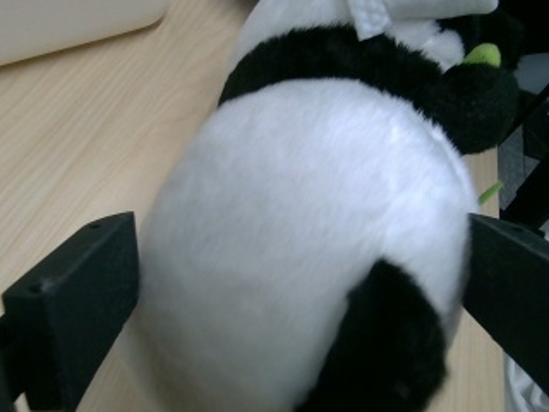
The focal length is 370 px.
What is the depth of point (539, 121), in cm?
126.1
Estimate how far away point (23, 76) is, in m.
0.274
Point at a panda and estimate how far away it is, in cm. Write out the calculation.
Position in the image: (306, 227)
Edge pixels: (160, 190), (468, 229)
Size in pixels = √((468 - 160)² + (229 - 190)²) = 310 px
Real size ≈ 7.9 cm
Depth = focal length · real size / size in pixels = 370 · 7.9 / 310 = 9.4 cm
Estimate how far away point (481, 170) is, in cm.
28.5
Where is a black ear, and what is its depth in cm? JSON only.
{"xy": [383, 369], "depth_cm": 8.8}
